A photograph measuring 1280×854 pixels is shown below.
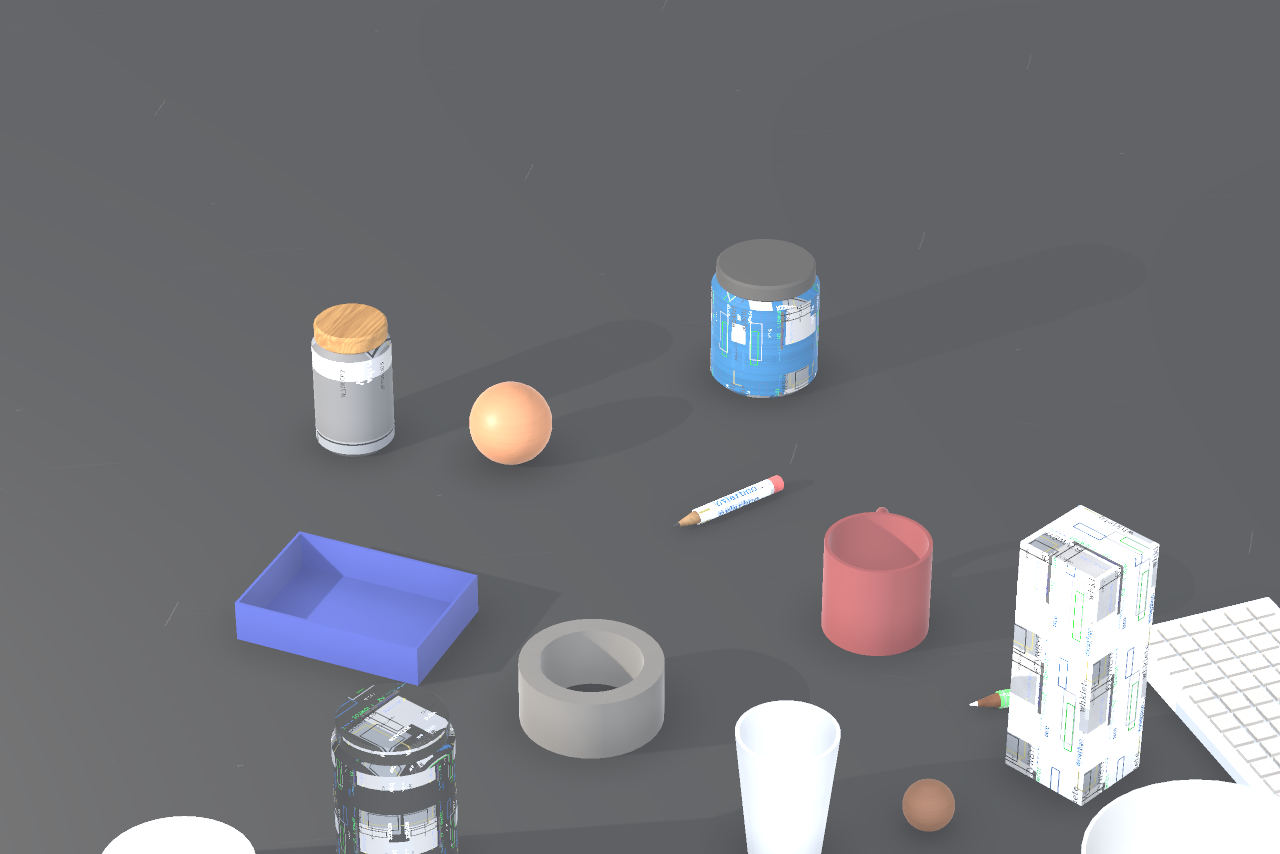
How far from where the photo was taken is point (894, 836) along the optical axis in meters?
2.596

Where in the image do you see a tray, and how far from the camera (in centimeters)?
(357,607), 282.4 centimeters

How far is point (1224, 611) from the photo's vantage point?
279.8cm

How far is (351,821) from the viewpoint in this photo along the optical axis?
8.141 feet

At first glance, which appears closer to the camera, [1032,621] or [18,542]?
[1032,621]

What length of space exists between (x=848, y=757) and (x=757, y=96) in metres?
1.035

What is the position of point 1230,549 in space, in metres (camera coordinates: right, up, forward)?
(0.460, -0.095, 2.898)

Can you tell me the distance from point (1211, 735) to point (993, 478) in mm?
381

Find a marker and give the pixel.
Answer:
(733, 501)

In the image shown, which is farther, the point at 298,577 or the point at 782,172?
the point at 782,172

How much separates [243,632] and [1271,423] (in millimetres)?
871

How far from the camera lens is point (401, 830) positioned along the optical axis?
2473mm

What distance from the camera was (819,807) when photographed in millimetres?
2530

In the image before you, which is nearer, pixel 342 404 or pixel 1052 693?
pixel 1052 693

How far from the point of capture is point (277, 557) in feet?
9.277

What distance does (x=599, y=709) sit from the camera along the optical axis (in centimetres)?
264.8

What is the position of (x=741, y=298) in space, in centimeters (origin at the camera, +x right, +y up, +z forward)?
(8.3, 10.5, 304.1)

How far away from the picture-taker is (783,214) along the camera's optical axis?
3.351 metres

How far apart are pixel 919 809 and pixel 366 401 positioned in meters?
0.639
